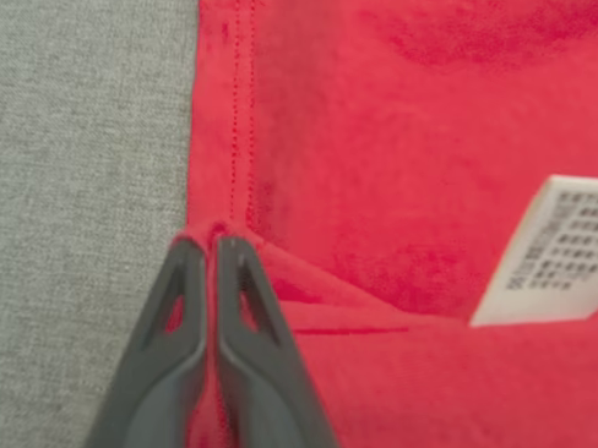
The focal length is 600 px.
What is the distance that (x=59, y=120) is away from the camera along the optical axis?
0.519ft

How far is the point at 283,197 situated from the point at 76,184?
54 millimetres

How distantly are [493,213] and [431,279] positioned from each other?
2.8 centimetres

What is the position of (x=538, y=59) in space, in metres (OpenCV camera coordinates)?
(0.072, -0.051, 0.198)

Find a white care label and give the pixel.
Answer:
(579, 251)

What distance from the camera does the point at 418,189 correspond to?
0.164 m

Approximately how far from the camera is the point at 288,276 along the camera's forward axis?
135mm

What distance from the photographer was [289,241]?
0.486ft

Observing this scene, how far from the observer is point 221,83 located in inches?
6.83

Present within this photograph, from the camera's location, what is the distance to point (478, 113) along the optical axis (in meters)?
0.182

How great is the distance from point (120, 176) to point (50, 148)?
21 mm

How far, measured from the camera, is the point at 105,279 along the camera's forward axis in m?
0.138

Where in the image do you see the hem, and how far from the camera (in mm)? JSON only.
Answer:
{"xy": [240, 47], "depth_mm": 182}

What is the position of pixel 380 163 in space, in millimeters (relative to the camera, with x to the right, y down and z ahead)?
(21, -16, 165)

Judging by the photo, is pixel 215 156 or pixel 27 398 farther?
pixel 215 156

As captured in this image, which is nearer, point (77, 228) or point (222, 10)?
point (77, 228)

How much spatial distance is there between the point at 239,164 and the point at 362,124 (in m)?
0.036

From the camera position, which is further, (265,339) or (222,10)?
(222,10)

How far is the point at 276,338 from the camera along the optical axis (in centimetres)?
8.4
